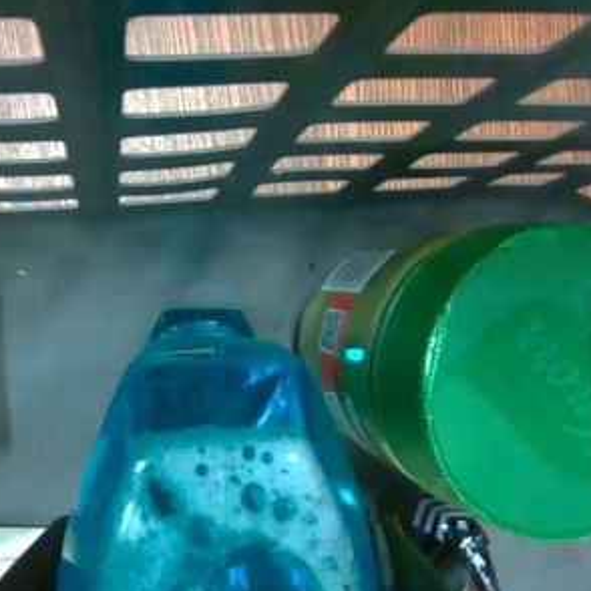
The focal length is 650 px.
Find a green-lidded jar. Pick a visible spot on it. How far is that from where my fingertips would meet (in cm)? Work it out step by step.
Where the fingertips would meet: pixel (218, 552), depth ≈ 9.5 cm
Green-lidded jar: pixel (499, 342), depth ≈ 12.9 cm
Forward = object depth − fingertip depth = 12.9 − 9.5 = 3.4 cm
Right of the fingertips ≈ 5.5 cm
Down from the fingertips ≈ -3.0 cm
Straight-line distance = √(forward² + right² + down²) = √(3.4² + 5.5² + (-3.0)²) = 7.1 cm
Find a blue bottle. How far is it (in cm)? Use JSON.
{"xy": [218, 527], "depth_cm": 7.3}
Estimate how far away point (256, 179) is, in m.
0.163
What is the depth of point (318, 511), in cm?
7.6
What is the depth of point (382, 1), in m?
0.076
